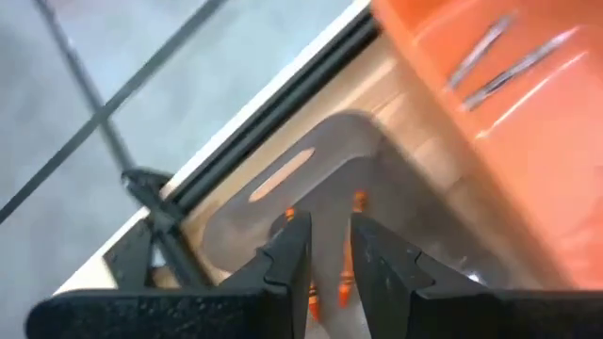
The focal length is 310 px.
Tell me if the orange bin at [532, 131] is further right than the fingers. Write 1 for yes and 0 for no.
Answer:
1
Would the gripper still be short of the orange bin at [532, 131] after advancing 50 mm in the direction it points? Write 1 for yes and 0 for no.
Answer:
1
